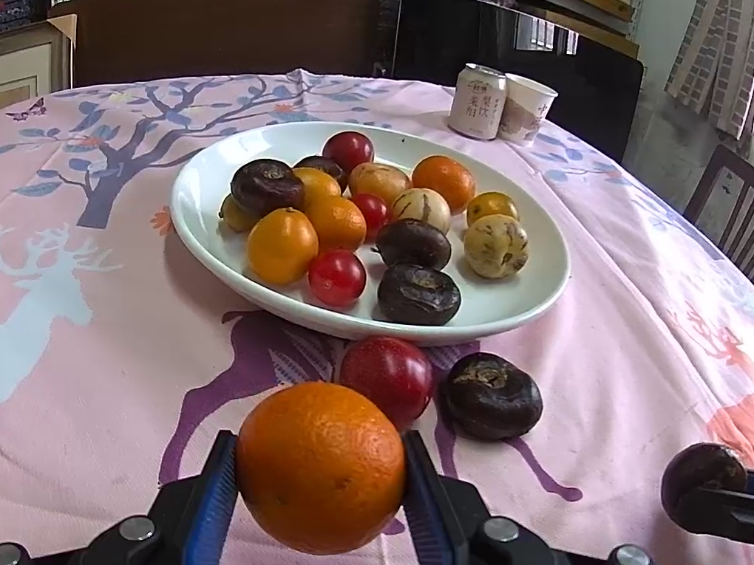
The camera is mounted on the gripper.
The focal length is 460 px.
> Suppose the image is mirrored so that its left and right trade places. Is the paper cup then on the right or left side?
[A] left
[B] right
[A]
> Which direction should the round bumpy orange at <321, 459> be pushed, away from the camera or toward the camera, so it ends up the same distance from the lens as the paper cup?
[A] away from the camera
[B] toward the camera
[A]
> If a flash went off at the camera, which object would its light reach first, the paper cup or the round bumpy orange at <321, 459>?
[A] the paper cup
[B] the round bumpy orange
[B]
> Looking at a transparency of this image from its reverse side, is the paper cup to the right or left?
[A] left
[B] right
[A]
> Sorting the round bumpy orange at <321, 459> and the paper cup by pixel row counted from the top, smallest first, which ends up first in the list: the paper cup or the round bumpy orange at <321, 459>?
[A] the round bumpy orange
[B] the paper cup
[B]
